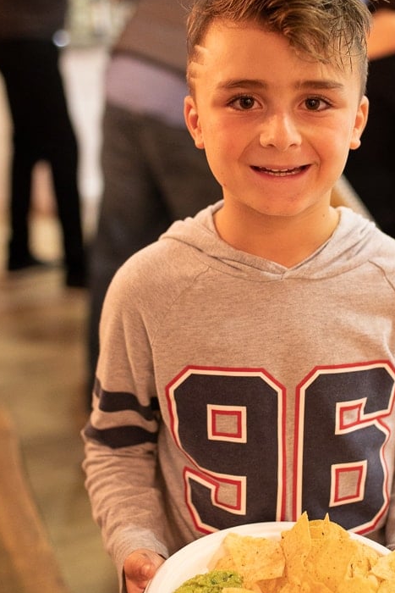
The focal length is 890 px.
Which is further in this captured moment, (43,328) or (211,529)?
(43,328)

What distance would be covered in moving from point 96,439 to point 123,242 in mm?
1396

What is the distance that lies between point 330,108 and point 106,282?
1697 millimetres

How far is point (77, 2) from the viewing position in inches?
207

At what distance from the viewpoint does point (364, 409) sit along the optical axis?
991mm

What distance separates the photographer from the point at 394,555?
0.90 metres

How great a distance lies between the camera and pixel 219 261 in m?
0.99

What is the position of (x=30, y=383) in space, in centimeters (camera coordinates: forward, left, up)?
(325, 61, -31)

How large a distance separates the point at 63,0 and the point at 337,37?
130 inches

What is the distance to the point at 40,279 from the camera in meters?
4.35

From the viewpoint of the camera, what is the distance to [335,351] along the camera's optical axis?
97cm

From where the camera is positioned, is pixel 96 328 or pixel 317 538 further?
pixel 96 328

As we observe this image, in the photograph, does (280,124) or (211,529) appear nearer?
(280,124)

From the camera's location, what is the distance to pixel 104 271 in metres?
2.50

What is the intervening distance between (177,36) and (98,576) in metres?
1.31

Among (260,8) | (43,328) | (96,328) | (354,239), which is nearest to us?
(260,8)

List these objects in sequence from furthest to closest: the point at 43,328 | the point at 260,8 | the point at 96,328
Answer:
the point at 43,328, the point at 96,328, the point at 260,8

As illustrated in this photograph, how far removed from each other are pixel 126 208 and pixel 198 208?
349 millimetres

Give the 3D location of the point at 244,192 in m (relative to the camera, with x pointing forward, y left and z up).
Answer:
(0.90, -0.05, 0.11)

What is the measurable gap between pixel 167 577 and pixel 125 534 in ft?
0.32

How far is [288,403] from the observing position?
974 mm

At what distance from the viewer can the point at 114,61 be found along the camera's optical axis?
7.50ft

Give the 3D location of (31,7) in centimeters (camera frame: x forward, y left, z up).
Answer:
(384, 71, 124)
